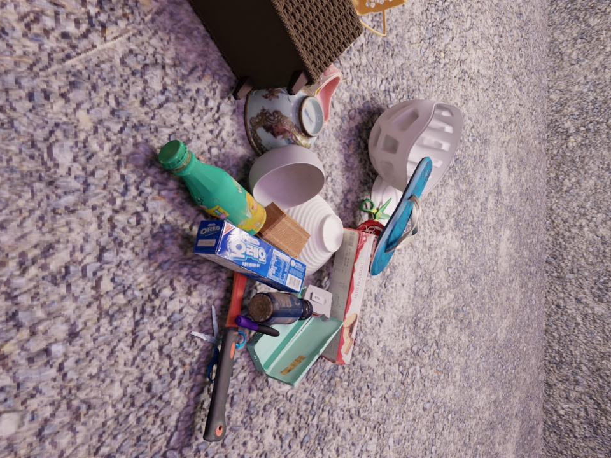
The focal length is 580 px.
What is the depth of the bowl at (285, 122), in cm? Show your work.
Opposite edges: (243, 120), (324, 120)
Physical size ~ 14.5 cm
Size in the image = 324 - 243 = 81 px
Distance from the camera = focal length * physical size / size in the image = 580 * 14.5 / 81 = 103.8 cm
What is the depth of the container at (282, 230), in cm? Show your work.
Opposite edges: (264, 208), (309, 236)
Physical size ~ 9.5 cm
Size in the image = sqrt((309 - 264)**2 + (236 - 208)**2) = 53 px
Distance from the camera = focal length * physical size / size in the image = 580 * 9.5 / 53 = 104.0 cm
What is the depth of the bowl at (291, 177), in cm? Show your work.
Opposite edges: (248, 178), (325, 178)
Physical size ~ 13.5 cm
Size in the image = 325 - 248 = 77 px
Distance from the camera = focal length * physical size / size in the image = 580 * 13.5 / 77 = 101.7 cm
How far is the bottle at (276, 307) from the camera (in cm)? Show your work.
Opposite edges: (247, 308), (312, 309)
Physical size ~ 11.4 cm
Size in the image = sqrt((312 - 247)**2 + (309 - 308)**2) = 65 px
Distance from the camera = focal length * physical size / size in the image = 580 * 11.4 / 65 = 101.7 cm
